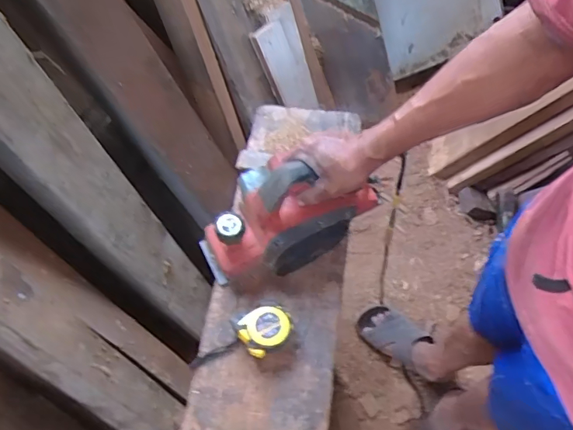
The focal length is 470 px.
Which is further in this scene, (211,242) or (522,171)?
(522,171)

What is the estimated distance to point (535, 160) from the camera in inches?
48.50

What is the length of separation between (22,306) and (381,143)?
19.30 inches

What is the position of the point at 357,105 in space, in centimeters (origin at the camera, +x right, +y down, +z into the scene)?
(20.8, -32.2, 136.3)

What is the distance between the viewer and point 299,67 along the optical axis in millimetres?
1178

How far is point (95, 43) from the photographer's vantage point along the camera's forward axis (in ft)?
2.379

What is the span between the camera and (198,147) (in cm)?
95.1

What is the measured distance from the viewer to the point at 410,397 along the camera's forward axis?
3.883 feet

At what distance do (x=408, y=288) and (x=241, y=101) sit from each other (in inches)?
26.48

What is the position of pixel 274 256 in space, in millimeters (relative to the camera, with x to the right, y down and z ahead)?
(-17, 57, 642)

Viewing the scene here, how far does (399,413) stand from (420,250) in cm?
43.5

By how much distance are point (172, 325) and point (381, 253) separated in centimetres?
61.8

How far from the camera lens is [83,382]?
0.682 m

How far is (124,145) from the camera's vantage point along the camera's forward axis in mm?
896

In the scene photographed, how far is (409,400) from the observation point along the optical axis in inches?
46.50

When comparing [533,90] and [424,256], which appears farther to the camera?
[424,256]

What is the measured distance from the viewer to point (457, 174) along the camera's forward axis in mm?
1351

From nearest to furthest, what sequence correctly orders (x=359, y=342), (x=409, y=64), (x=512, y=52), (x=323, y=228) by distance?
1. (x=512, y=52)
2. (x=323, y=228)
3. (x=359, y=342)
4. (x=409, y=64)

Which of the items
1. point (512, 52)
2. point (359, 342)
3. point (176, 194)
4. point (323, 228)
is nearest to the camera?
point (512, 52)

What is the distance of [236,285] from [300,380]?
0.522 ft

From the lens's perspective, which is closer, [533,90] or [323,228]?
[533,90]

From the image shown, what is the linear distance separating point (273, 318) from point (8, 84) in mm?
442

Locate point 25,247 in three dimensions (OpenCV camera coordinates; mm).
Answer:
(-356, 44, 634)
